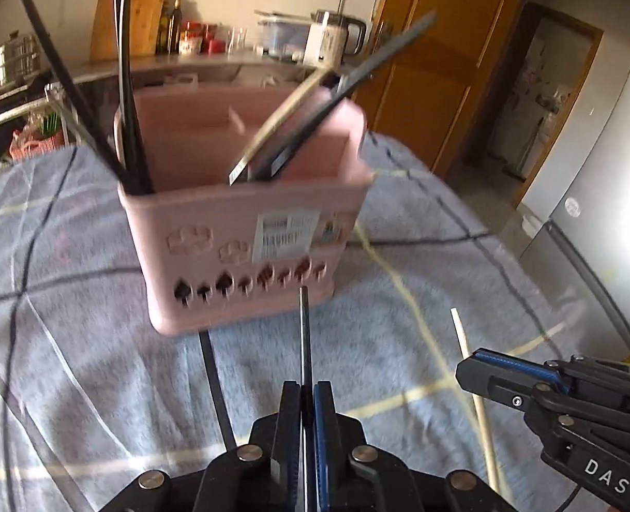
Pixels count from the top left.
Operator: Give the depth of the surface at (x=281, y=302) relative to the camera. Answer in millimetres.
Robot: about 233 millimetres
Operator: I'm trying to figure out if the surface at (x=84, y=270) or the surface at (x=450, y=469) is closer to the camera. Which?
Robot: the surface at (x=450, y=469)
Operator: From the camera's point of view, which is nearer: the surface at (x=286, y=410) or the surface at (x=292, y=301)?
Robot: the surface at (x=286, y=410)
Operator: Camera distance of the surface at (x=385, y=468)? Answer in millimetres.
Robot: about 65 millimetres
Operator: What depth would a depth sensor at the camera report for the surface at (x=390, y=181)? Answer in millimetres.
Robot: about 439 millimetres
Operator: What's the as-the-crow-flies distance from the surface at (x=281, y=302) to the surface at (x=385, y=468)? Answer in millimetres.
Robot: about 175 millimetres
